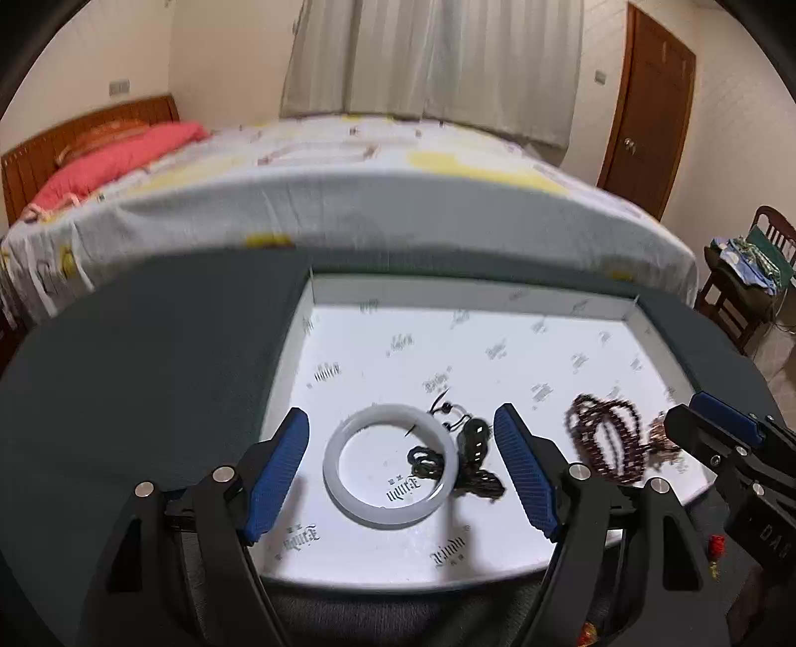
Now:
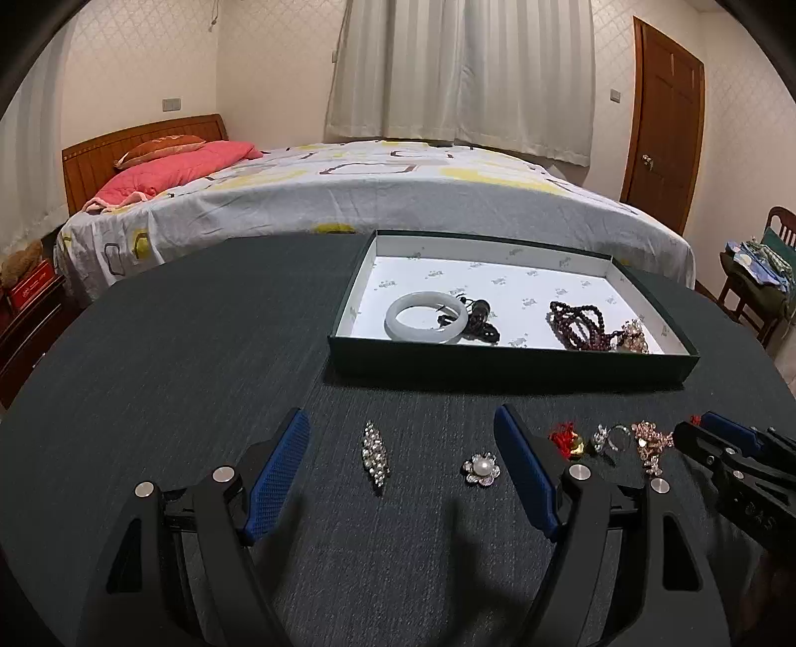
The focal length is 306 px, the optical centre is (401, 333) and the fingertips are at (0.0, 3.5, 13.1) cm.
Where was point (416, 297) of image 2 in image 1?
[373, 416]
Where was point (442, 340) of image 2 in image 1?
[421, 517]
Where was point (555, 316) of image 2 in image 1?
[579, 420]
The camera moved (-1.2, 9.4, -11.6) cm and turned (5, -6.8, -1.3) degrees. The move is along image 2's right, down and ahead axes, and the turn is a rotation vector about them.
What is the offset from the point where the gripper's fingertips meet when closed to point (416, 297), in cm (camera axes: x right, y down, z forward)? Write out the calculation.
Same point in image 1: (373, 416)
Lens distortion: small
Without the rotation = (373, 416) rotated by (-5, 6.8, 1.3) degrees = (407, 445)
Shift in y = 445 − 297 = 148 px
Pixels from centre = 445 − 333 = 112 px
Depth = (focal length × move down − pixels from centre × move ahead) ÷ shift = (306 × 9.4 − 112 × (-11.6)) ÷ 148 = (2876.4 − (-1299.2)) ÷ 148 = 4175.6 ÷ 148 = 28.2 cm
Right of the camera = (x − centre x) × depth ÷ focal length = (416 − 401) × 28.2 ÷ 306 = 1.4 cm
Down from the camera = (y − centre y) × depth ÷ focal length = (297 − 333) × 28.2 ÷ 306 = -3.3 cm
From the fingertips = (right, down, depth) − fingertips = (1.4, -3.3, 28.2) − (0.0, 3.5, 13.1) = (1.4, -6.8, 15.1) cm
If I closed now, would that point be between the fingertips? no
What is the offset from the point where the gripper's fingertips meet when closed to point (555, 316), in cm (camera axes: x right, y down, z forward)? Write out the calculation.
Same point in image 1: (579, 420)
Lens distortion: too large to triangulate
Estimated depth ≈ 26.6 cm
Right of the camera ≈ 14.7 cm
Down from the camera ≈ -1.6 cm
From the fingertips = (right, down, depth) − fingertips = (14.7, -1.6, 26.6) − (0.0, 3.5, 13.1) = (14.7, -5.1, 13.5) cm
If I closed now, would that point be between the fingertips? no
